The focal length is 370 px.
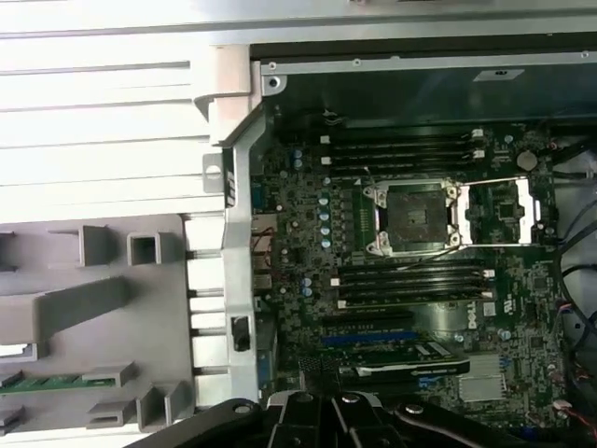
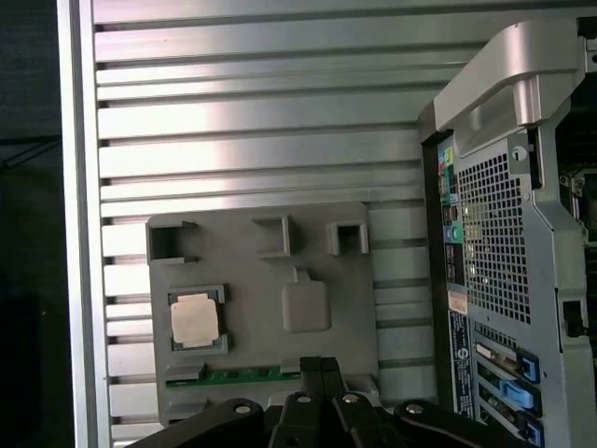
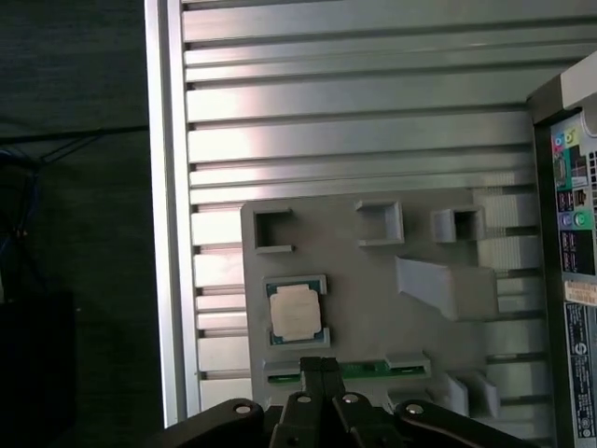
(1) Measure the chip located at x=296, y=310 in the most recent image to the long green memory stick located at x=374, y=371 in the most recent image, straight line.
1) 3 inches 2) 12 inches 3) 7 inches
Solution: 1) 3 inches
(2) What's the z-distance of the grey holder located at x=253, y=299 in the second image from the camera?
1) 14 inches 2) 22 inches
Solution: 1) 14 inches
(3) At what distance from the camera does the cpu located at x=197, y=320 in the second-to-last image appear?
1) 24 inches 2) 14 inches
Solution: 2) 14 inches
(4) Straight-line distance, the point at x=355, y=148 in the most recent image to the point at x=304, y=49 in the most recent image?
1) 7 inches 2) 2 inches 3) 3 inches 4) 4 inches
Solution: 4) 4 inches
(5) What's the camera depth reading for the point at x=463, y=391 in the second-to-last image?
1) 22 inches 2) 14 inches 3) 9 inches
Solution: 2) 14 inches
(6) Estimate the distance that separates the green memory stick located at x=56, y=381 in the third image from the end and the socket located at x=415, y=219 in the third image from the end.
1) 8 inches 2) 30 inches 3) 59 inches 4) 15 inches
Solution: 4) 15 inches
